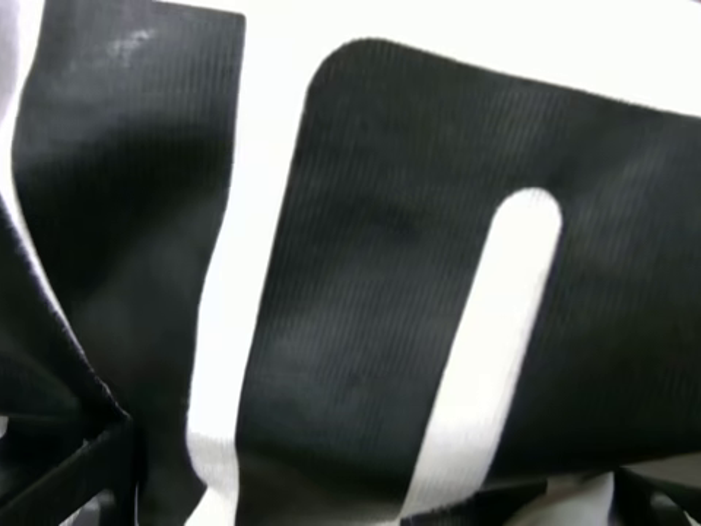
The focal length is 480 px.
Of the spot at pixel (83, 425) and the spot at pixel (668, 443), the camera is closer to the spot at pixel (668, 443).
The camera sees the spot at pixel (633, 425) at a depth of 6.7 centimeters.
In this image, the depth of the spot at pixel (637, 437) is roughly 6.7 centimeters.
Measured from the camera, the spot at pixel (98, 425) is 8.7 centimeters away.
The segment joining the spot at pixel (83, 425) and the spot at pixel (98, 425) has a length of 0.7 centimeters.
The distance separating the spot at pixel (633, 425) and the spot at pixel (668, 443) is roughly 0.6 centimeters.
